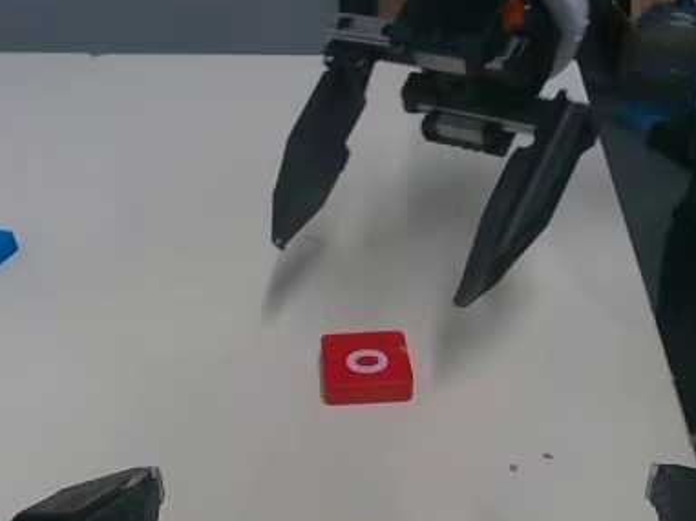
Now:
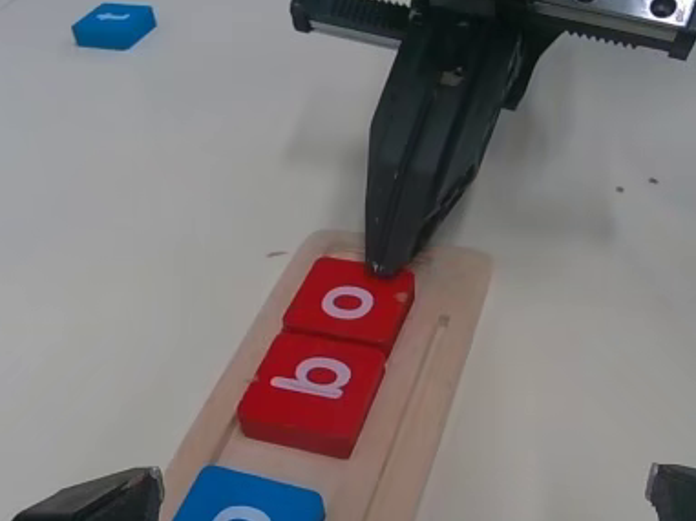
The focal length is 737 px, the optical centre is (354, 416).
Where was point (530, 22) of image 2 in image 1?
moved
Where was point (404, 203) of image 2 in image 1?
moved
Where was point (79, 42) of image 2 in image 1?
out of view
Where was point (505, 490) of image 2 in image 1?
out of view
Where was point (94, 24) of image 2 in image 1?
out of view
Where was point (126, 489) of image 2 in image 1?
on the gripper
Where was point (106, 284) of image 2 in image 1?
out of view
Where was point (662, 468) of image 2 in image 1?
on the gripper
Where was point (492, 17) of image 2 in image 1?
moved
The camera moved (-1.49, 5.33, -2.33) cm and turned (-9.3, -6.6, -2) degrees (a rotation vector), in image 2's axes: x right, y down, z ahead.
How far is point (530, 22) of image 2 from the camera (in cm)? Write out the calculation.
In image 1: it moved, so can't triangulate
Depth ≈ 20.5 cm
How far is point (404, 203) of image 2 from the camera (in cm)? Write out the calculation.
In image 1: it moved, so can't triangulate
Depth ≈ 20.3 cm
